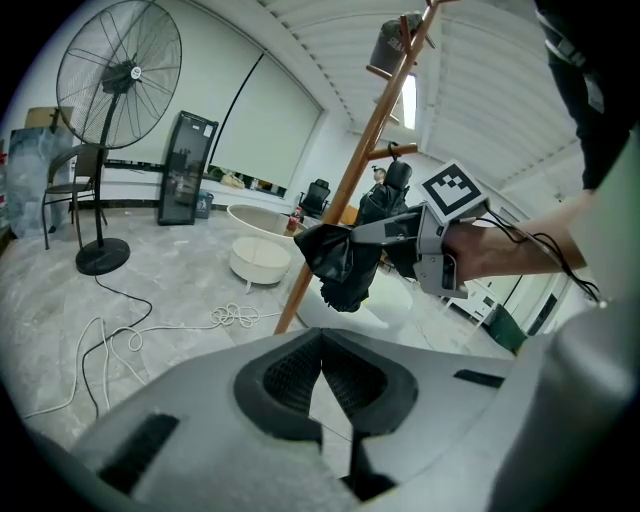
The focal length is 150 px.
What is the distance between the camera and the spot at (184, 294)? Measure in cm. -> 66.1cm
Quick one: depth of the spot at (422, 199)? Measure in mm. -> 2840mm
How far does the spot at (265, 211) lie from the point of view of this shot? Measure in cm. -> 122.4cm
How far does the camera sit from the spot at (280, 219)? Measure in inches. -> 49.2in
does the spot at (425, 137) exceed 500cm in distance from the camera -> no
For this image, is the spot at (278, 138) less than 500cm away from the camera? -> yes
